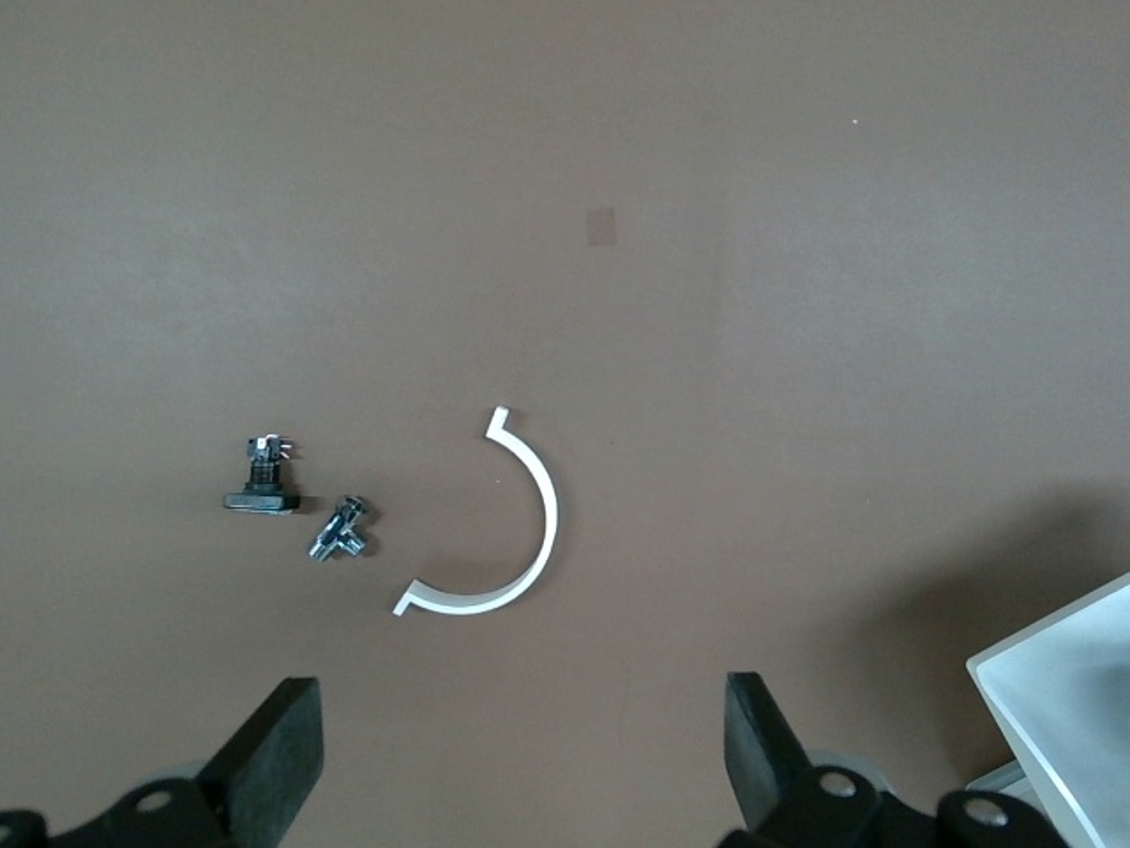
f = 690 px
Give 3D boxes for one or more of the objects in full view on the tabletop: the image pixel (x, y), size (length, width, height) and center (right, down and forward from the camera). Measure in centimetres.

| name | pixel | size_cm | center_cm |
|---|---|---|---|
| black mechanical part | [263, 492] | [6.2, 5.4, 2.6] | [-24.9, 4.0, 56.6] |

